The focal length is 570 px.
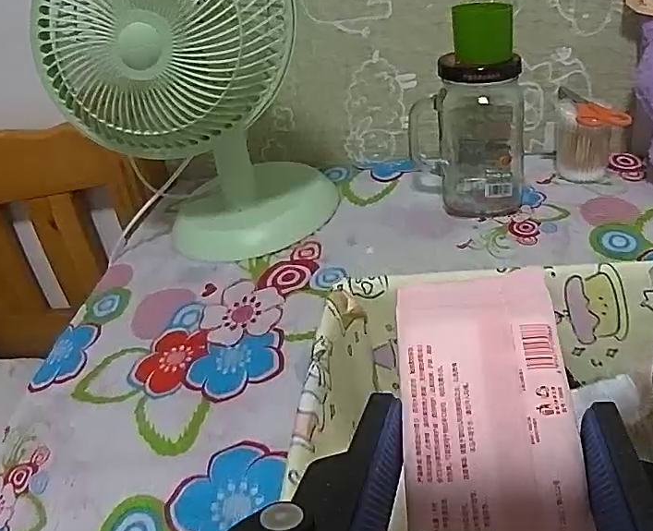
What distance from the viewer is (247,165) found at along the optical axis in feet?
1.785

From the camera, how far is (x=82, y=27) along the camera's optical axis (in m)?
0.371

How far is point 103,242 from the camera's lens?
0.772 m

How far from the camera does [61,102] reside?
0.425 m

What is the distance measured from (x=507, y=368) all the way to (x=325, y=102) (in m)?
0.539

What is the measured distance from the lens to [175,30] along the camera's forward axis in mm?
366

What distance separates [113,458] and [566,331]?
0.292m

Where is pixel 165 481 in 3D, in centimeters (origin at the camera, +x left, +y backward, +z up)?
(10.5, -32.2, -12.8)

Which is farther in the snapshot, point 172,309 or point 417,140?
point 417,140

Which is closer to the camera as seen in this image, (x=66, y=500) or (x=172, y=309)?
(x=66, y=500)

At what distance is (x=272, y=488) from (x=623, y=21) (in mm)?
547

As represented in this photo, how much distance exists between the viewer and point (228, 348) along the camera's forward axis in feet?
1.367

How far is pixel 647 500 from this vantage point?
6.9cm

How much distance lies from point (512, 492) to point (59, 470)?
34.0 cm

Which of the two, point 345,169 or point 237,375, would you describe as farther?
point 345,169

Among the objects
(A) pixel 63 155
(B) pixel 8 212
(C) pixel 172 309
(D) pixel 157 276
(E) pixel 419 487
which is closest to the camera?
(E) pixel 419 487

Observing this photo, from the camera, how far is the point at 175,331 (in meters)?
0.445

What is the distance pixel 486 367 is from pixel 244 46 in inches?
12.96

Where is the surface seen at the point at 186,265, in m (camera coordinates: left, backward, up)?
(0.134, -0.527, 0.000)

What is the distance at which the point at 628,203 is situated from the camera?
478mm

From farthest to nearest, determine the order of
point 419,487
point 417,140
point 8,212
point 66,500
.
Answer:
point 8,212 > point 417,140 > point 66,500 > point 419,487

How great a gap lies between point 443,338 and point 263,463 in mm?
226

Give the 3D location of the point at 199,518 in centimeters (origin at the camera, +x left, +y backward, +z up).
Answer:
(7.9, -29.6, -13.9)
